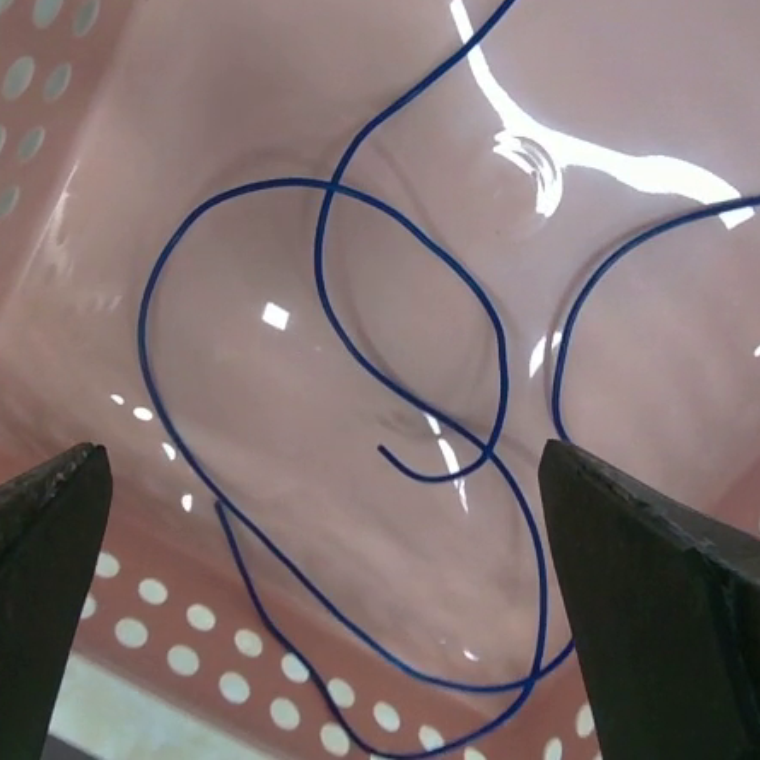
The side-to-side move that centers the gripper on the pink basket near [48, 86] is 6 centimetres left.
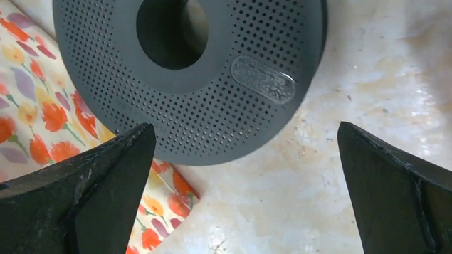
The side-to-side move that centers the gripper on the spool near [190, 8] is 5 centimetres left.
